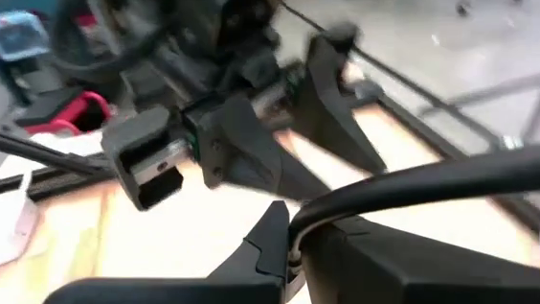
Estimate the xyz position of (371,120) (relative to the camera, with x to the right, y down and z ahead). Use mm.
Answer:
(173, -54, 538)

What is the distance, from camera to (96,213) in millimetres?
452

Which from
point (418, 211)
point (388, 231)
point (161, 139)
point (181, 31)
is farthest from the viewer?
point (418, 211)

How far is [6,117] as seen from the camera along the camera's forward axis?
2405 millimetres

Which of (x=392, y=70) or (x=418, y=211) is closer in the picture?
(x=418, y=211)

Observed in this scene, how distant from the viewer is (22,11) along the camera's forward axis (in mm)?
1768

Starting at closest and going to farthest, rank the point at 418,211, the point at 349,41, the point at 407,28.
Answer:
1. the point at 349,41
2. the point at 418,211
3. the point at 407,28

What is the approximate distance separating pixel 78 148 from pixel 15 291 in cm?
29.3

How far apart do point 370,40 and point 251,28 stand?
2.881 meters

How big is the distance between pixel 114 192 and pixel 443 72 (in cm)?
225.3

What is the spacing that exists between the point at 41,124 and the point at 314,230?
6.777ft

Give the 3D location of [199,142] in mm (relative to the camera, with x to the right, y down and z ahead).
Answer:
(-36, -5, 155)

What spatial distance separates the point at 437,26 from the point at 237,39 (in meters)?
3.188

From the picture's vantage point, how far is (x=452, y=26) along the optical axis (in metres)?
2.749

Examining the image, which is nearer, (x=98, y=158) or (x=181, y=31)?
(x=181, y=31)

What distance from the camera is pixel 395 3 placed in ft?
11.392

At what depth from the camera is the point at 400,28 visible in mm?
2896

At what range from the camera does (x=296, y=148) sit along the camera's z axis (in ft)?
1.669

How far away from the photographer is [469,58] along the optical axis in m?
2.237

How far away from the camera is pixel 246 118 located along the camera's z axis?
162 millimetres

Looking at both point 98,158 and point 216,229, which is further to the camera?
point 98,158

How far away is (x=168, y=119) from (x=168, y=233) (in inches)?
11.51

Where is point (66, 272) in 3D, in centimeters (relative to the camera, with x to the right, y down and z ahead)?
(-25.7, 15.2, 37.4)
